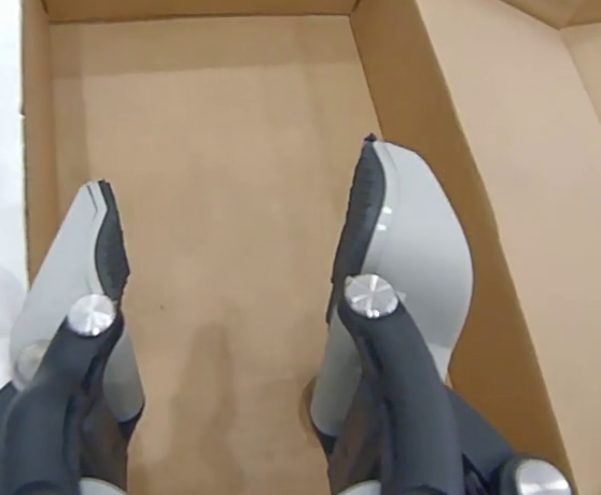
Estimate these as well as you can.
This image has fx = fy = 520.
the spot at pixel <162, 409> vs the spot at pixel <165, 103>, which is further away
The spot at pixel <165, 103>
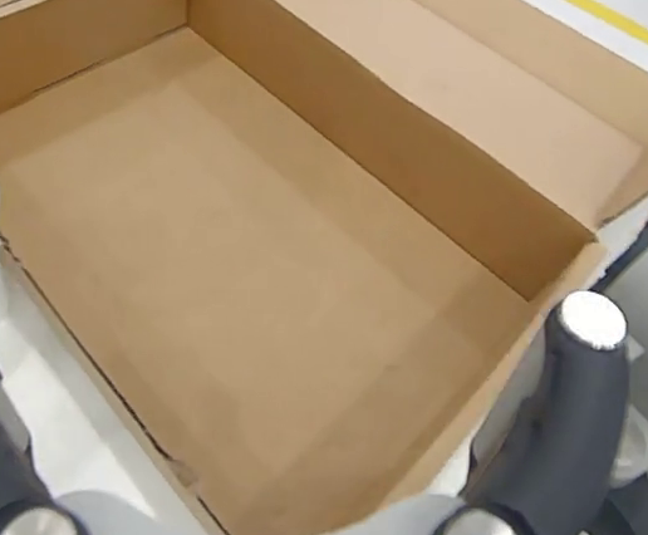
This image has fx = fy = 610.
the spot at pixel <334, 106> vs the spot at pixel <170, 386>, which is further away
The spot at pixel <334, 106>
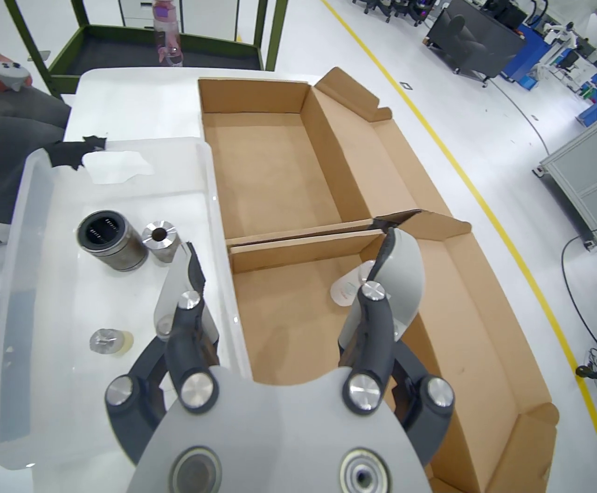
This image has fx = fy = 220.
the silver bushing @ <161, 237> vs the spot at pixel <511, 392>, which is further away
The spot at pixel <511, 392>
